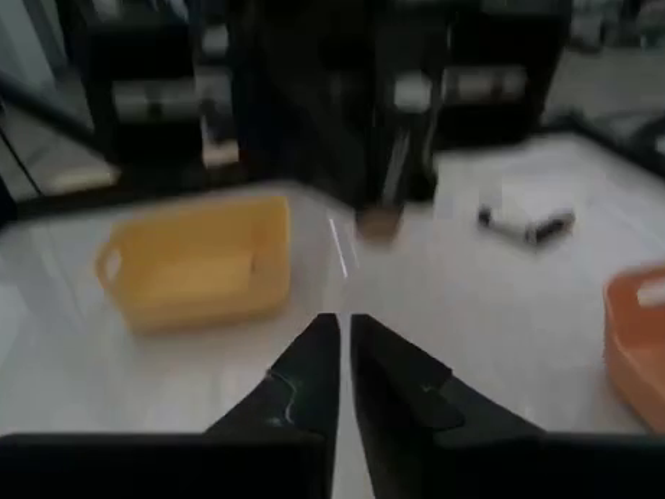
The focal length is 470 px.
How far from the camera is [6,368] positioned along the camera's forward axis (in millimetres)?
348

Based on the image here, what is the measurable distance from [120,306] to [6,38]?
225.01 inches

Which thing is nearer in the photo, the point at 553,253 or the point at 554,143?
the point at 553,253

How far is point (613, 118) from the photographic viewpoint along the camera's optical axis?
2840 mm

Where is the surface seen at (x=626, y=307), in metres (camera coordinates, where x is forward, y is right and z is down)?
(0.272, 0.163, 0.033)

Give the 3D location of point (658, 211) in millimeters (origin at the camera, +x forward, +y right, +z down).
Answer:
(426, 281, -33)

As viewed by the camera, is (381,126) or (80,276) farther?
(80,276)

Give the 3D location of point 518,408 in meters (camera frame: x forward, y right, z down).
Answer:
(0.273, 0.105, 0.091)

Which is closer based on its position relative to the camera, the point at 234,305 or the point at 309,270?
the point at 234,305

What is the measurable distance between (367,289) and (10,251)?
42.6 cm

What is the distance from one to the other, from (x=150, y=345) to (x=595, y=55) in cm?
464.2

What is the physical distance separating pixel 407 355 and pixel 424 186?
5.2 cm

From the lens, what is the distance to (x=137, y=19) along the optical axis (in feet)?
0.509

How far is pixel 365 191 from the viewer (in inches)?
4.57

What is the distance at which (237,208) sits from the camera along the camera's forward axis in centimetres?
41.6

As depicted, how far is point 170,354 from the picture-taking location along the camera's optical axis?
1.125ft

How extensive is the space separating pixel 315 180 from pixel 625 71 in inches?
165.61

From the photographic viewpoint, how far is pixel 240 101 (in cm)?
16.2

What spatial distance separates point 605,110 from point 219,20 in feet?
11.052

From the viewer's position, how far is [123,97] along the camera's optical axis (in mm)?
168

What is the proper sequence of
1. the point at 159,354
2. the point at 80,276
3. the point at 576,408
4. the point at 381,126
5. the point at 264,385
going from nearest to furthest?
the point at 264,385, the point at 381,126, the point at 576,408, the point at 159,354, the point at 80,276

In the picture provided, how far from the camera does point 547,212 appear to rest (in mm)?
446

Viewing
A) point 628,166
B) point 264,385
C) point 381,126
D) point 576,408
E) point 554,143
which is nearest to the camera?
point 264,385
